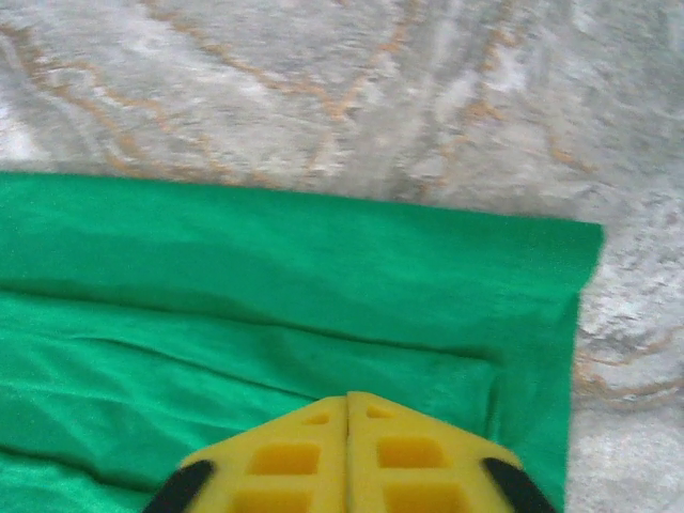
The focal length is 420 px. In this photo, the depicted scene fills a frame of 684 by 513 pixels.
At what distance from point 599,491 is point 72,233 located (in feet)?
0.685

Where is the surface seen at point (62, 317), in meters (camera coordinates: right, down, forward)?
(-0.100, 0.022, 0.147)

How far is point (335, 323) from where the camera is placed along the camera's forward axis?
0.144 meters

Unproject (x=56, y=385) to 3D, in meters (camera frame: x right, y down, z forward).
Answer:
(-0.109, 0.049, 0.157)

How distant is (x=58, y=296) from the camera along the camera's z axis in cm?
15.3

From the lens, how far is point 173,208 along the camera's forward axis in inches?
5.56

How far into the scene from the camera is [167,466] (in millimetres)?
164

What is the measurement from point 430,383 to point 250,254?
7.4 cm

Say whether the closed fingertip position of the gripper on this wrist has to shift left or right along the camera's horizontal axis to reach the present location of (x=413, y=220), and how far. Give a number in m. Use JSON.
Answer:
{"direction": "right", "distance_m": 0.021}

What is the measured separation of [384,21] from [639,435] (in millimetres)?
159

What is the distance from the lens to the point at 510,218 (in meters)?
0.126

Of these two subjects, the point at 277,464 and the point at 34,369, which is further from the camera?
the point at 34,369

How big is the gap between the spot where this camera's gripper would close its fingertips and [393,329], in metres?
0.051

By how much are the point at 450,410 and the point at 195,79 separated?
138 millimetres

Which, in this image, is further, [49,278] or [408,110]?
[49,278]

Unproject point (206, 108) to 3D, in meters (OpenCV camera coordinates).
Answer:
(-0.045, -0.049, 0.138)

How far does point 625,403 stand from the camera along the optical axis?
0.138m

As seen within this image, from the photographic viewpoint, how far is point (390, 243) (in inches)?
5.20

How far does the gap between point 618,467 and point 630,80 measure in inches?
5.00

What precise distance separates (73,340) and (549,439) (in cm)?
17.3

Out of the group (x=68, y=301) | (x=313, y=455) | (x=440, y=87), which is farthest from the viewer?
(x=68, y=301)

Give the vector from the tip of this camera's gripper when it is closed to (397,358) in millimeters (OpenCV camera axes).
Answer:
(17, -2, 45)

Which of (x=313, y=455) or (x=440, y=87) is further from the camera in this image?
(x=440, y=87)

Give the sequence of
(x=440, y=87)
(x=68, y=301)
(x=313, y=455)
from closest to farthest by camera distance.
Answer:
1. (x=313, y=455)
2. (x=440, y=87)
3. (x=68, y=301)

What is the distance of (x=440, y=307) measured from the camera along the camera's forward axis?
0.137 m

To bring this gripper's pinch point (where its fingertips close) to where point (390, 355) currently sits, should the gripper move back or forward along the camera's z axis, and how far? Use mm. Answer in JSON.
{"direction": "forward", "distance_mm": 46}

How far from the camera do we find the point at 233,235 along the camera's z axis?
0.463 ft
